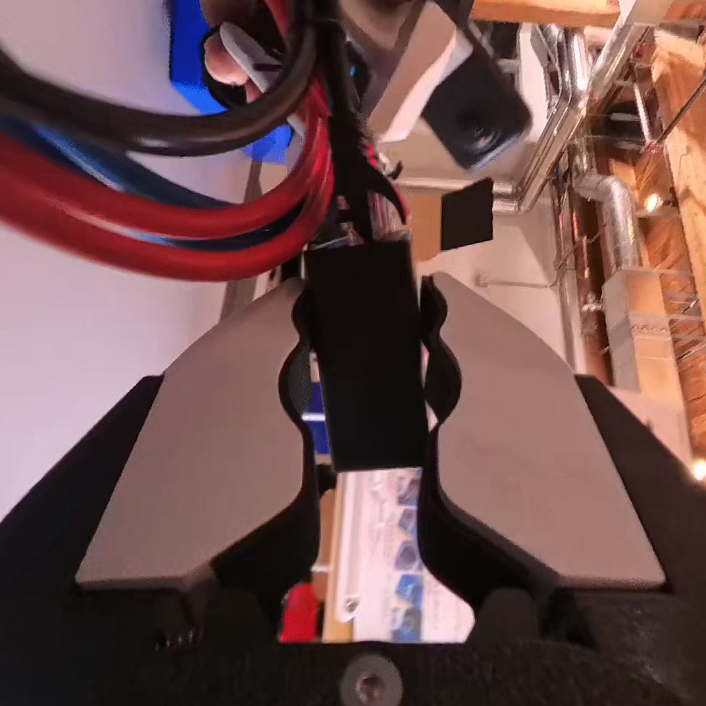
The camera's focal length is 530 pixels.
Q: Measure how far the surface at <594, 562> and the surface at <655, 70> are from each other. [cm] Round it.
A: About 520 cm.
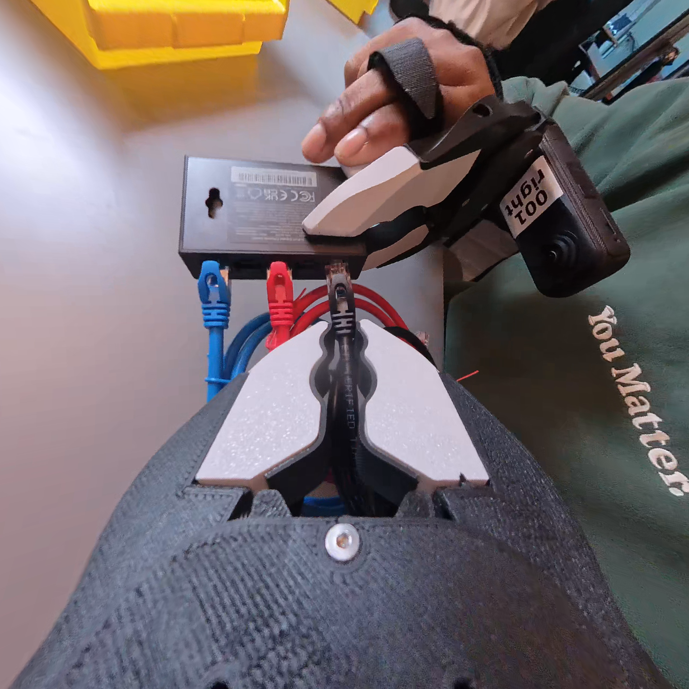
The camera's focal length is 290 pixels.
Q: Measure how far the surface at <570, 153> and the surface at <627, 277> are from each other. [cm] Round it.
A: About 11 cm.
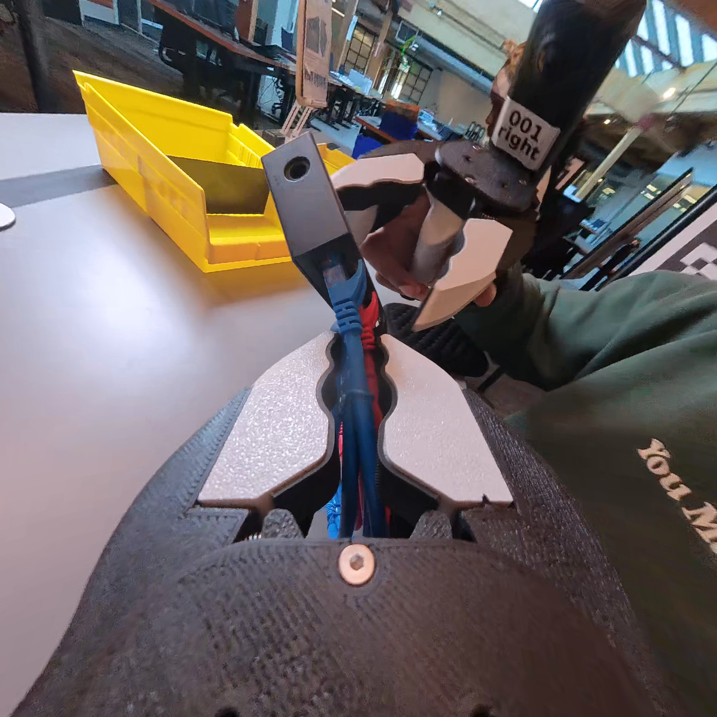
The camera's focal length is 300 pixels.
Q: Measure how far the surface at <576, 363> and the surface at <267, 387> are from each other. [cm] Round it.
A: About 41 cm.
